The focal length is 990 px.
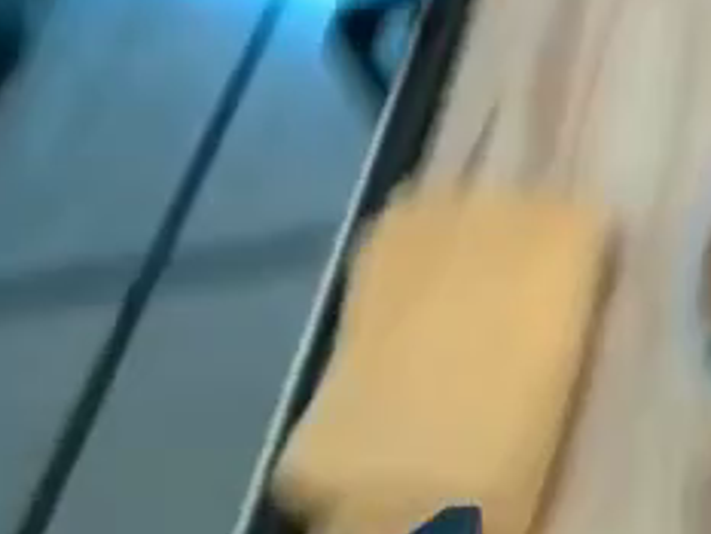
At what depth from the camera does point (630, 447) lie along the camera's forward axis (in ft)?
1.40

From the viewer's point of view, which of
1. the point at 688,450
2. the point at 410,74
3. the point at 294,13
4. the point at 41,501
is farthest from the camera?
the point at 294,13

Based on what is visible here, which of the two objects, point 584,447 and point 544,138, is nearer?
point 584,447

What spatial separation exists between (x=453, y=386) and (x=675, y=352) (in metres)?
0.11

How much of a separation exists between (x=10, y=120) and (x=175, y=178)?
3.371 feet

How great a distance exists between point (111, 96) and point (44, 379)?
3.647ft

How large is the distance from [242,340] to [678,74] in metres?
1.55

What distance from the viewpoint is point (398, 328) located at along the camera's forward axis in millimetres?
511

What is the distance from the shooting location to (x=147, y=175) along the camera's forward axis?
2.74 metres

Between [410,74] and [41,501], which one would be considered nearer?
[410,74]

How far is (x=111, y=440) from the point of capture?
206.2 cm

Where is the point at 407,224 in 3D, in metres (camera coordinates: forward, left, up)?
(0.537, -0.030, 0.022)

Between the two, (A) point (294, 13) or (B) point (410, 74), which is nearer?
(B) point (410, 74)

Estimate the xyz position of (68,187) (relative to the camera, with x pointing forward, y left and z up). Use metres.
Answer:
(2.920, 0.745, 0.201)

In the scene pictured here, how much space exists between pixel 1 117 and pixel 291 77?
1.25 metres

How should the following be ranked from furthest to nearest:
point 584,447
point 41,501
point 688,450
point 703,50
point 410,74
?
point 41,501, point 410,74, point 703,50, point 584,447, point 688,450

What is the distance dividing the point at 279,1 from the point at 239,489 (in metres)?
1.68

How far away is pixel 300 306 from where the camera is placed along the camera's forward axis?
2016 mm

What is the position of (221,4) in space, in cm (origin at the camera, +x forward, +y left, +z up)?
(320.8, 37.3, 77.5)

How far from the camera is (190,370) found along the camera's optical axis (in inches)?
81.58

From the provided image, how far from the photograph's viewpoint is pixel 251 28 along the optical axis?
2.98 m

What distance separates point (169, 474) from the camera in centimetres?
189.9

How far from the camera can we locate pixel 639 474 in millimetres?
414
